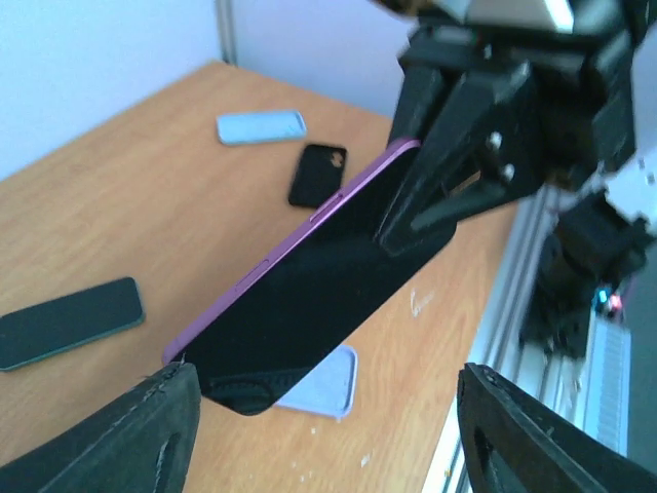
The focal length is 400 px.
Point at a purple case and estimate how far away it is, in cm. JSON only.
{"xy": [400, 146], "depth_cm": 16.7}
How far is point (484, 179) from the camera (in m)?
0.186
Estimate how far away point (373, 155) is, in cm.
69.2
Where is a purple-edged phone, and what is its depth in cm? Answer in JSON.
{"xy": [326, 277], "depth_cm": 18.0}
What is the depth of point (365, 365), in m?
0.441
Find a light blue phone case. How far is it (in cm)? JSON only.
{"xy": [238, 128], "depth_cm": 71.0}
